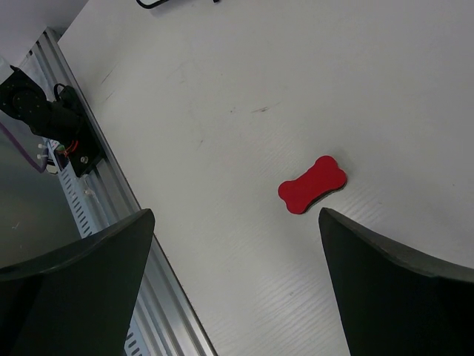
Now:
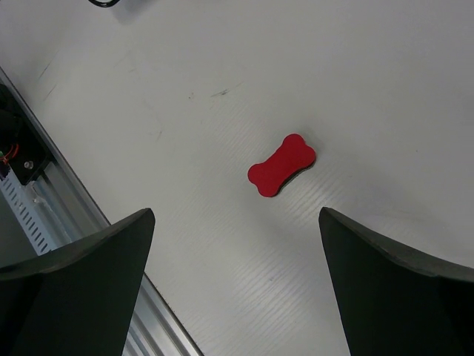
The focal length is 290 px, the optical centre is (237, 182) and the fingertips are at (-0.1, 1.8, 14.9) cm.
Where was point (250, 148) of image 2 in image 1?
[283, 165]
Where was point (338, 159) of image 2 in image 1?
[369, 184]
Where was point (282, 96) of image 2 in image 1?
[319, 117]
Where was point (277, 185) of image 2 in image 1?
[305, 203]
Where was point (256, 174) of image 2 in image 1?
[286, 191]
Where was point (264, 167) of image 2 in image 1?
[295, 185]
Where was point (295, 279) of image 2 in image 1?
[315, 297]
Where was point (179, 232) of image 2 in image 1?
[208, 238]
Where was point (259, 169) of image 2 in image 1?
[289, 186]
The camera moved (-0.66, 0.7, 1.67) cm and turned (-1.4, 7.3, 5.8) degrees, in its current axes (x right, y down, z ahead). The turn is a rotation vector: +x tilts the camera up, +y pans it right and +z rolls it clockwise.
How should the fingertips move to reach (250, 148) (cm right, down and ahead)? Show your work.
Same point in image 1: (283, 165)
Lens distortion: small
Corrected for the turn = (283, 165) rotated by (1.4, -7.3, -5.8) degrees = (244, 155)
Shift in y = 155 - 148 = 7 px, too small to triangulate
Estimated depth ≈ 34.1 cm
Right of the camera = (x - centre x) × depth / focal length = (250 - 237) × 34.1 / 290 = 1.5 cm
Down from the camera = (y - centre y) × depth / focal length = (148 - 182) × 34.1 / 290 = -4.0 cm
Offset = (right, down, depth) - fingertips = (1.5, -4.0, 34.1) - (-0.1, 1.8, 14.9) = (1.6, -5.8, 19.2) cm
Between the fingers? no
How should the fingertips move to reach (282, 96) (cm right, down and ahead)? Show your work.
Same point in image 1: (319, 117)
Lens distortion: small
Corrected for the turn = (319, 117) rotated by (1.4, -7.3, -5.8) degrees = (274, 105)
Shift in y = 105 - 96 = 9 px, too small to triangulate
Estimated depth ≈ 33.4 cm
Right of the camera = (x - centre x) × depth / focal length = (282 - 237) × 33.4 / 290 = 5.2 cm
Down from the camera = (y - centre y) × depth / focal length = (96 - 182) × 33.4 / 290 = -9.9 cm
Offset = (right, down, depth) - fingertips = (5.2, -9.9, 33.4) - (-0.1, 1.8, 14.9) = (5.3, -11.7, 18.5) cm
Between the fingers? no
